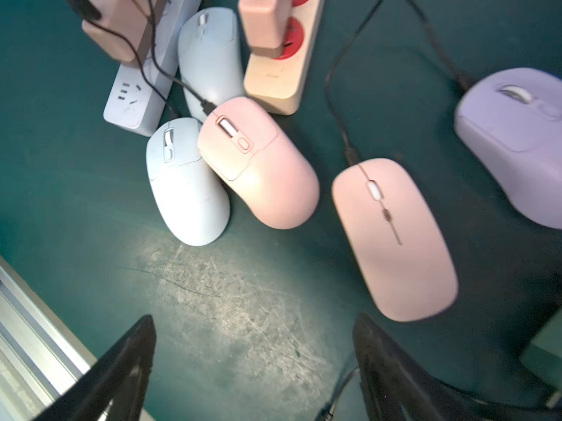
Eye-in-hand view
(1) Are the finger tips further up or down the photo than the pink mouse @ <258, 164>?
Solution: The finger tips are further down in the photo.
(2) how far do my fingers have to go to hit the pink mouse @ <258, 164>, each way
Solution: Using the gripper's own axes, the move from the fingertips to the pink mouse @ <258, 164> is 0.007 m to the right, 0.032 m up and 0.110 m forward.
